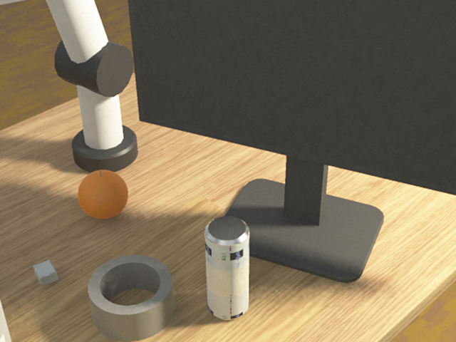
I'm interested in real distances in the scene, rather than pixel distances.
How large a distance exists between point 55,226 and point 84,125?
180 mm

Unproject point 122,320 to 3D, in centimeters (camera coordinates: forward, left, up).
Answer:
(88.3, 12.8, -18.1)

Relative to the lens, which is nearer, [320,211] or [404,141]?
[404,141]

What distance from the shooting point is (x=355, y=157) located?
0.96 meters

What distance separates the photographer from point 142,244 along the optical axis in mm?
1049

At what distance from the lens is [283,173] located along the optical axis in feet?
3.89

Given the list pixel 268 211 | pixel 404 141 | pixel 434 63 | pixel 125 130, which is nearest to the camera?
pixel 434 63

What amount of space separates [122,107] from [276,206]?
0.41 metres

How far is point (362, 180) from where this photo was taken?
1.17 m

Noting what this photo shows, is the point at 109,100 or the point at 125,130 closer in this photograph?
the point at 109,100

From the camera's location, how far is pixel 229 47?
3.100ft

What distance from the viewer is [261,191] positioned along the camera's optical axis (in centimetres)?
113.2

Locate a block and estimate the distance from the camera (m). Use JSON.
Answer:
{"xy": [45, 273], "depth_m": 0.981}

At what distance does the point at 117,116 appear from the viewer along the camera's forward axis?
1.17 metres

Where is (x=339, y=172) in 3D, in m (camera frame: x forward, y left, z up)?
(1.187, -0.181, -0.003)

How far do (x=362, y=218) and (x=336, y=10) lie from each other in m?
0.35

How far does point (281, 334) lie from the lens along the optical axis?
2.991ft

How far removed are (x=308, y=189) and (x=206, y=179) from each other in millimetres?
206
